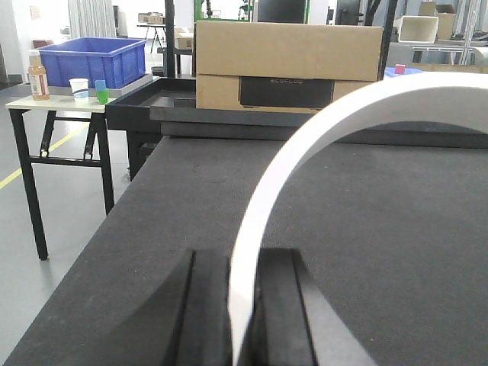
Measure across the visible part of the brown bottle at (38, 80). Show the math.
True span ~ 22.0 cm
Edges: (34, 49), (41, 99)
Span in the image = sqrt((41 - 34)**2 + (99 - 49)**2) = 50 px
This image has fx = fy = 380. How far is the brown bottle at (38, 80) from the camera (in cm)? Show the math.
Depth = focal length * true span / span in the image = 380 * 22.0 / 50 = 167.2 cm
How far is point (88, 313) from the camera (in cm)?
43.5
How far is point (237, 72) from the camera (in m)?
0.962
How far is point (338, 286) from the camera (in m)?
0.482
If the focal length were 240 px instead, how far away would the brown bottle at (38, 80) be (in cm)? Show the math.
Depth = focal length * true span / span in the image = 240 * 22.0 / 50 = 105.6 cm
